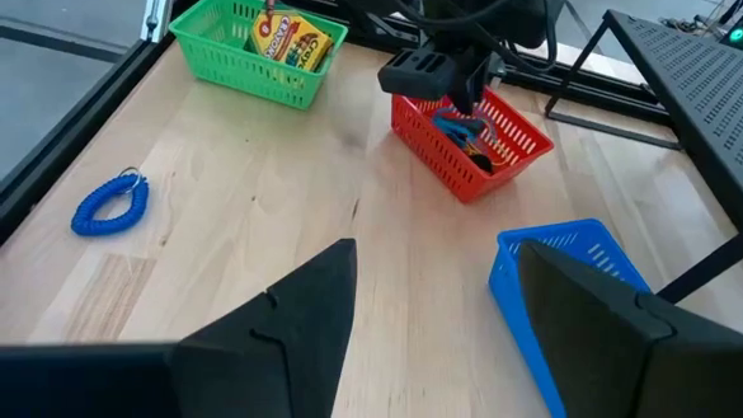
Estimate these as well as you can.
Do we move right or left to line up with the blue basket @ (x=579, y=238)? Right.
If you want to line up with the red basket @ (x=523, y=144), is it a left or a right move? Right.
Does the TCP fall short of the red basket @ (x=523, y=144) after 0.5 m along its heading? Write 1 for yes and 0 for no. 0
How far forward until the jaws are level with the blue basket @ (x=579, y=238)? 0.233 m.
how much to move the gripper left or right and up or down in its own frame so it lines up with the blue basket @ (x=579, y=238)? Right 0.146 m, then down 0.118 m.
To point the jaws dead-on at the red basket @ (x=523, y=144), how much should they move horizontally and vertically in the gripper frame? Right 0.119 m, then down 0.060 m.
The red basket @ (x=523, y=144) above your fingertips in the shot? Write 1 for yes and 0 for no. 1.
